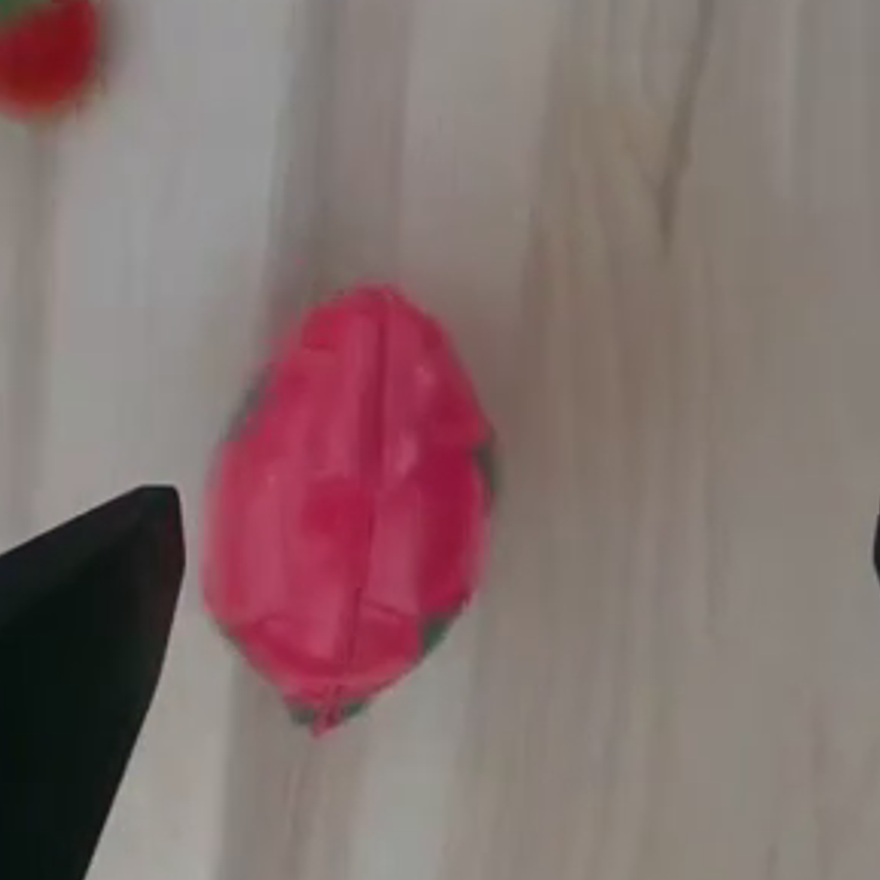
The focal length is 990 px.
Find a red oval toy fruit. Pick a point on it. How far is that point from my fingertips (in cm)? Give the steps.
Where the fingertips would meet: pixel (541, 539), depth ≈ 11.0 cm
Red oval toy fruit: pixel (351, 479), depth ≈ 14.7 cm
Forward = object depth - fingertip depth = 14.7 - 11.0 = 3.7 cm
Right of the fingertips ≈ -2.5 cm
Down from the fingertips ≈ -0.2 cm
Total distance = sqrt(forward^2 + right^2 + down^2) = sqrt(3.7^2 + (-2.5)^2 + (-0.2)^2) = 4.5 cm
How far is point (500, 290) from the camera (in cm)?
18.2
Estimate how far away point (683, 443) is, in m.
0.186
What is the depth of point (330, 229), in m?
0.181
